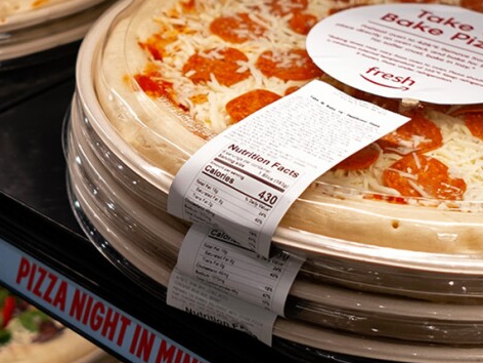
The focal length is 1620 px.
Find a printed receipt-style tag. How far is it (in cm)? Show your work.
Position in the image: (273, 162)
Edges: (176, 216), (374, 105)
Apparent span = √((374 − 176)² + (216 − 105)²) = 227 px
True span ≈ 12.2 cm
Depth = focal length × true span / apparent span = 1620 × 12.2 / 227 = 87.1 cm
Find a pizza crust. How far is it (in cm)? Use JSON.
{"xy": [402, 224], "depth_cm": 85.5}
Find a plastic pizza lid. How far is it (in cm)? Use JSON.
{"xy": [363, 202], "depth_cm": 87.0}
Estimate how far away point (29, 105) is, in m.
1.142
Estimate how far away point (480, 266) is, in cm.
83.4
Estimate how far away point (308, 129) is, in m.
0.905
